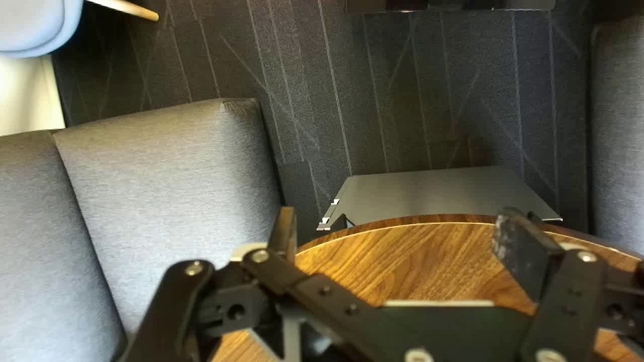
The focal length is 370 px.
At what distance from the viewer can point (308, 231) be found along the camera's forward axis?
1614 millimetres

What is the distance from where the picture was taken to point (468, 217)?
1.235ft

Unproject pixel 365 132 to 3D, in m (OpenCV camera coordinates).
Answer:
(0.156, -0.195, 1.431)

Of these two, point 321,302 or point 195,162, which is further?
point 195,162

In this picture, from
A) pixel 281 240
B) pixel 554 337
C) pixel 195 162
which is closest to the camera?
pixel 554 337

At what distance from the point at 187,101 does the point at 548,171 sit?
56.52 inches

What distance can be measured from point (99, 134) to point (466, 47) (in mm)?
1285

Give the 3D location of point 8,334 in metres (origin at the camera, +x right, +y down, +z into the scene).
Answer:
(-0.969, 0.467, 1.134)

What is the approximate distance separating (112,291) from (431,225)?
142.9cm

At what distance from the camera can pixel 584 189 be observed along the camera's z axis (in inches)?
52.33

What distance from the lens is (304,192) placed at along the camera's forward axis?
1.563 meters

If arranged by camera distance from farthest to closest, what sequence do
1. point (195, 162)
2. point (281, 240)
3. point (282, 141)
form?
point (282, 141)
point (195, 162)
point (281, 240)

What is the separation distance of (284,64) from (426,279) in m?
1.198

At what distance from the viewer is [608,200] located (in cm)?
115.5

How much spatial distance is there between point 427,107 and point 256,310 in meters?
1.335

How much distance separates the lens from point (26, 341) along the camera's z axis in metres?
1.170

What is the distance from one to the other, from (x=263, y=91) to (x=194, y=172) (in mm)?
470

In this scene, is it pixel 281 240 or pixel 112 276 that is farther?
pixel 112 276

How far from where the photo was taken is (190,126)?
45.54 inches

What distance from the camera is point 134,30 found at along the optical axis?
1.519 m

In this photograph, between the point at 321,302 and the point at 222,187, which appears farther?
the point at 222,187

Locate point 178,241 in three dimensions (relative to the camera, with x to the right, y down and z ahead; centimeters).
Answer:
(-50.0, 20.1, 126.4)

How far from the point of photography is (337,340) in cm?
7.8
